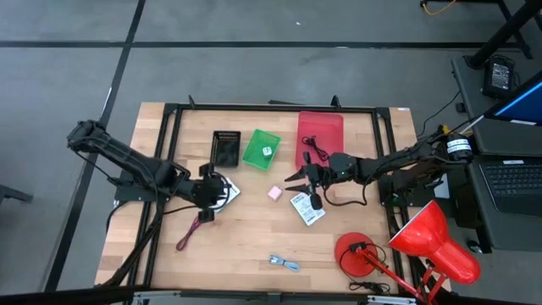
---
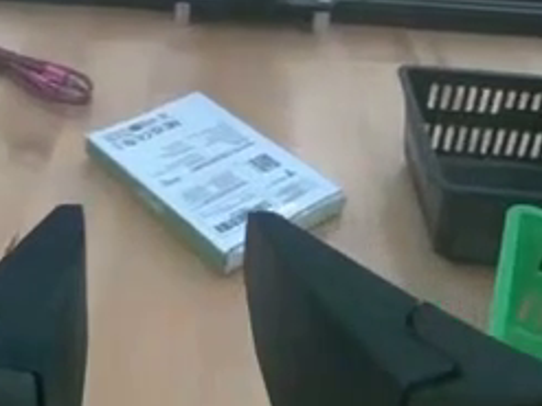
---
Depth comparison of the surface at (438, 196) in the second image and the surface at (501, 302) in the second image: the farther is the surface at (438, 196) in the second image.
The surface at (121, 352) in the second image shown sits 300 mm from the camera.
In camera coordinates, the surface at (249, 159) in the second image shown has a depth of 394 mm.
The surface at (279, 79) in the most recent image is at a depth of 497 mm.
